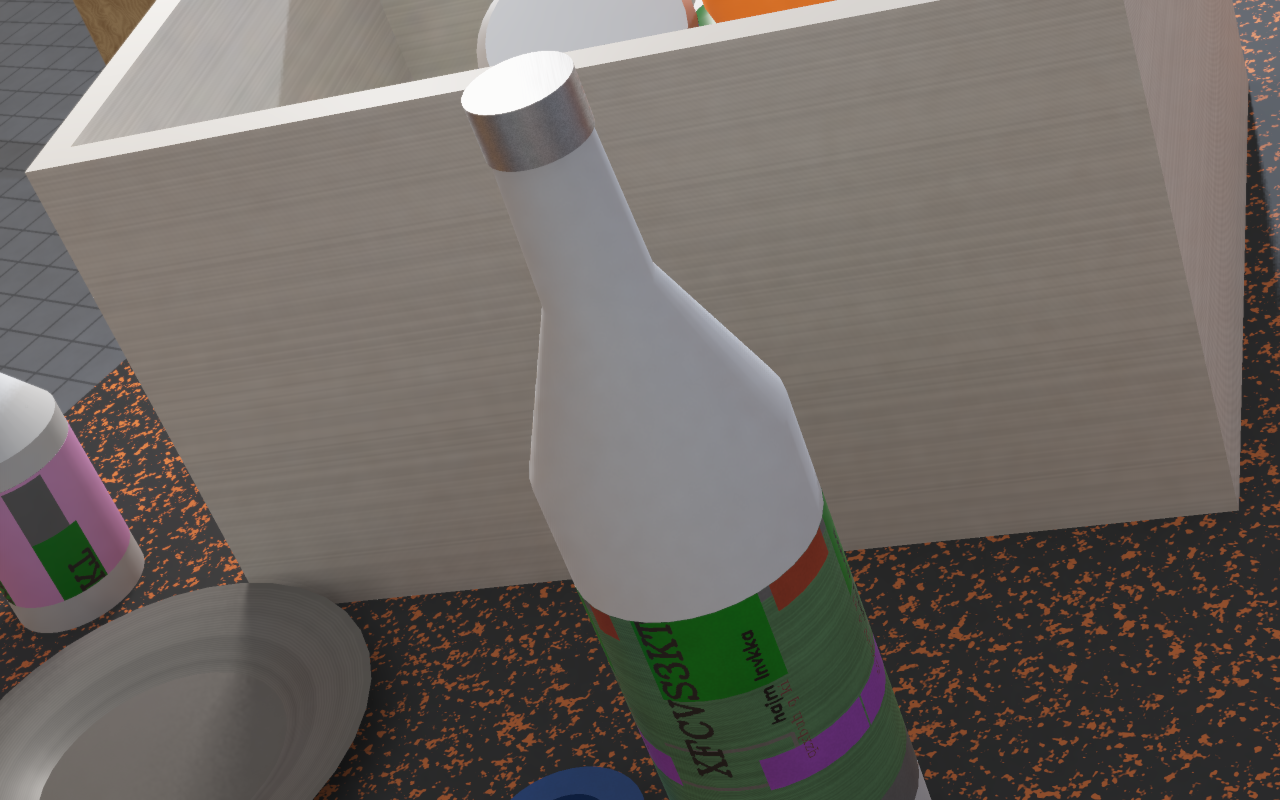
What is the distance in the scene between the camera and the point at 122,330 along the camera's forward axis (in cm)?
88.7

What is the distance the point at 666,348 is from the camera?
610 millimetres

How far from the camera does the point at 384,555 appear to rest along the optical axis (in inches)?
36.73

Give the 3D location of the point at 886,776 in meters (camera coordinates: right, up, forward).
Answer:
(0.074, -0.112, 0.691)

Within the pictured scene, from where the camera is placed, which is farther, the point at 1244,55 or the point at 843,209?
the point at 1244,55

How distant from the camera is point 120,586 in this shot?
100.8 centimetres

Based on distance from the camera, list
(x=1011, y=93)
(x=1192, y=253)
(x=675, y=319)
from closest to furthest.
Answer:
(x=675, y=319) < (x=1011, y=93) < (x=1192, y=253)

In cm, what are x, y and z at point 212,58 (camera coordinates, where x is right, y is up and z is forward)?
(-17.7, 14.1, 95.8)

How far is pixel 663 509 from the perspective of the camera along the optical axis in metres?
0.615

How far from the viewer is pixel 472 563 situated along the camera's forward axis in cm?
92.5

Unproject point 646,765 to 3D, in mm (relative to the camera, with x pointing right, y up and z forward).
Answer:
(2, -129, 819)

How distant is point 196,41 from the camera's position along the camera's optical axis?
948 millimetres

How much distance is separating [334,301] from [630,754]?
19.8 centimetres

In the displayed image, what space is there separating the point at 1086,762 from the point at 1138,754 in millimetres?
17

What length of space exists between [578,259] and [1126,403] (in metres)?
0.284

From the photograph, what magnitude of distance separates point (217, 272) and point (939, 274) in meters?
0.268

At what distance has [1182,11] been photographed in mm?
852

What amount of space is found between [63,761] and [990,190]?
17.13 inches

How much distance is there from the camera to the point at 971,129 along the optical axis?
2.470ft

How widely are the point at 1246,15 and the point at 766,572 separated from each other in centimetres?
58.1

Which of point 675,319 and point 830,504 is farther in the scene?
point 830,504

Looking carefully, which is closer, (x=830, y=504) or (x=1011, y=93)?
(x=1011, y=93)

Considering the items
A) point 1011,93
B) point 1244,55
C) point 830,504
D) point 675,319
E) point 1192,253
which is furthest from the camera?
point 1244,55
